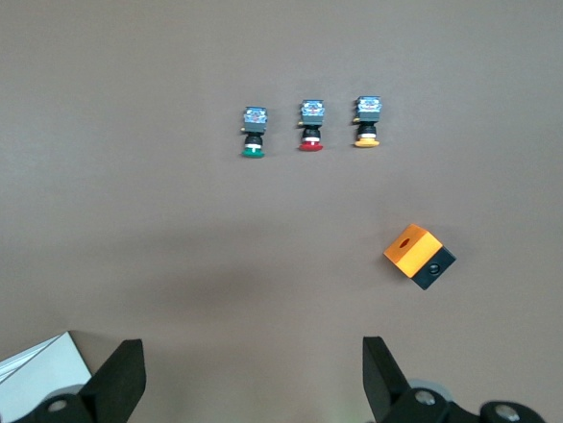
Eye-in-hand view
Can you tell how far the surface at [236, 132] is from the camera?
A: 1.317m B: 0.624m
B
Can you tell how far the surface at [270, 152] is from the camera?
A: 1.307m B: 0.303m C: 0.629m D: 2.715m
C
Can you tell how far the surface at [79, 385] is from the camera?
A: 0.964m B: 0.621m
B
Can you tell how far the surface at [342, 17] is from the camera?
A: 0.598m B: 1.258m C: 0.135m D: 0.284m
A
